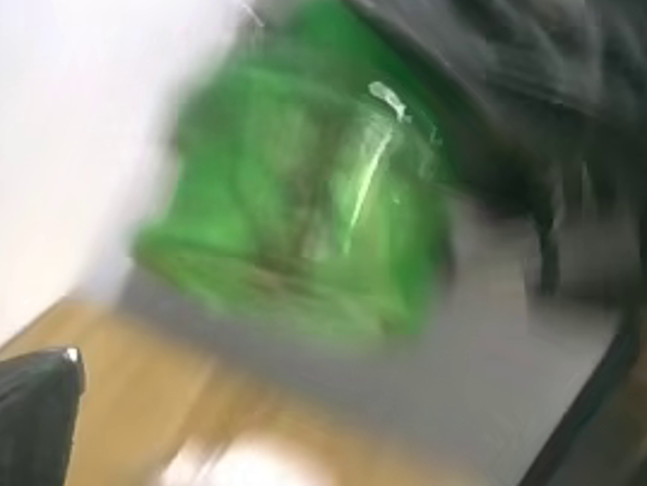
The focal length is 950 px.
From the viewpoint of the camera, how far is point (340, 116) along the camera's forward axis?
13.7 cm

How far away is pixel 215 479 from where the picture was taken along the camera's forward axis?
1.314 feet

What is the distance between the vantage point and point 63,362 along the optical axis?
102mm

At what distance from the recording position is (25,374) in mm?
92

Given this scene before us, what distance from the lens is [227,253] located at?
13.4 centimetres

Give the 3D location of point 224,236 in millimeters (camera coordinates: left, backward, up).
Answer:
(14, -134, 1)

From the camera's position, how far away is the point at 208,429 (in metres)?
0.514

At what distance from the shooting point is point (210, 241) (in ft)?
0.440

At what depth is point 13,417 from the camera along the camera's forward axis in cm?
8.4

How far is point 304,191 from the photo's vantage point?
0.136m

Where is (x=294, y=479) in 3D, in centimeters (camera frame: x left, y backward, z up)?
(1.4, -42.9, -10.7)

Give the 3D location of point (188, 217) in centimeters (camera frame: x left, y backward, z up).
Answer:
(1.9, -13.6, 0.4)
